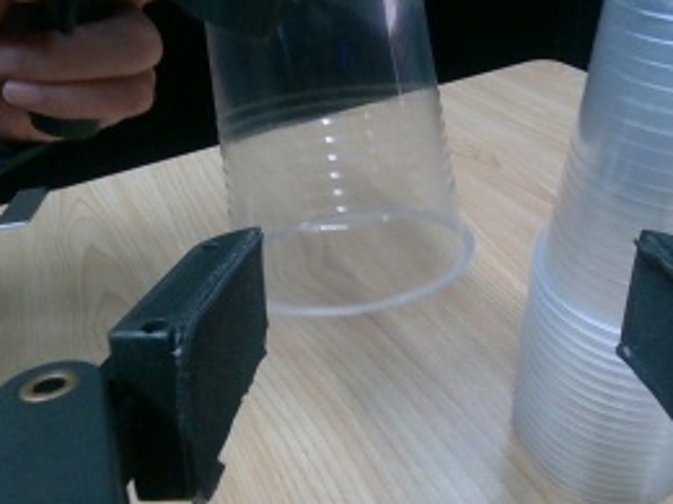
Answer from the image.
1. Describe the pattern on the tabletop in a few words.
Light wood grain
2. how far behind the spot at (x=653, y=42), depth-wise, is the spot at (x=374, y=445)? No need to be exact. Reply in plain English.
My estimate is 118 millimetres.
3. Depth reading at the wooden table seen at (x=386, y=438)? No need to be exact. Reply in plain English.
The wooden table seen at (x=386, y=438) sits about 240 millimetres away.
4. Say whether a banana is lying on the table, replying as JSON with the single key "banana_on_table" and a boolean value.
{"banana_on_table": false}
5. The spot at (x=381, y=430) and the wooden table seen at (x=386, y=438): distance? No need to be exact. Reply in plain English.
Somewhere around 5 millimetres.
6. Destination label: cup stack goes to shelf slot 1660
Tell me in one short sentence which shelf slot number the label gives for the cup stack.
The label gives shelf slot 1660 for the cup stack.
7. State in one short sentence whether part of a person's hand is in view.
Yes, part of a hand is in view at the upper left.
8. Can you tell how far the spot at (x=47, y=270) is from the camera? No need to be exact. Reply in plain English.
364 millimetres.
